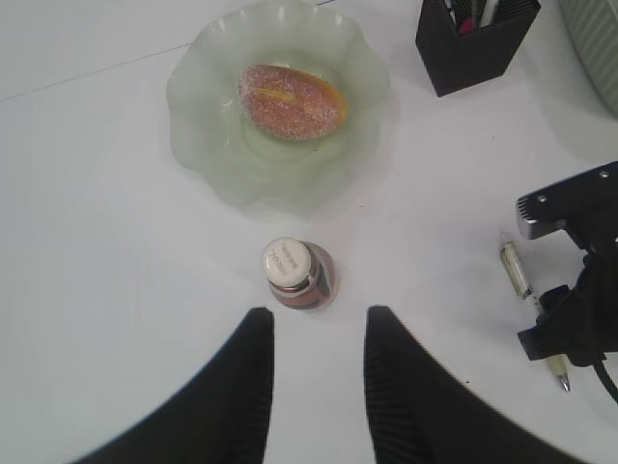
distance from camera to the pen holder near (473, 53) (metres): 0.430
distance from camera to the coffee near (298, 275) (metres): 0.310
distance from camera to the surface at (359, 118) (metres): 0.474
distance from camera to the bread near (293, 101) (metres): 0.448
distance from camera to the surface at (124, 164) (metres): 0.520
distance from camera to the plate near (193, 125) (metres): 0.479
